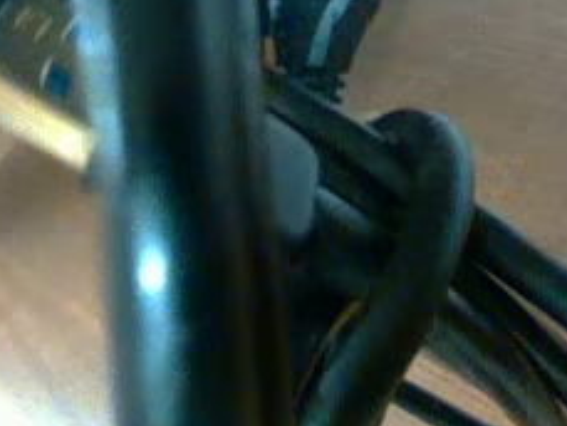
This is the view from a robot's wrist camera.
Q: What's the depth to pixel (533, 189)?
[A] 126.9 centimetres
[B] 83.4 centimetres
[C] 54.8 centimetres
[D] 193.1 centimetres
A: C
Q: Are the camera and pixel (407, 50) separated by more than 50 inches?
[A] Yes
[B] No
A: B
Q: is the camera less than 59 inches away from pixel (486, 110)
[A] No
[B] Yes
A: B
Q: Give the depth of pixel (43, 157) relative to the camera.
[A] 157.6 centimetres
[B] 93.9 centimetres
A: B
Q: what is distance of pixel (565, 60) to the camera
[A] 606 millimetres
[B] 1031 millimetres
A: A
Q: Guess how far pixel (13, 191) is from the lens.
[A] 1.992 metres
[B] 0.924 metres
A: B
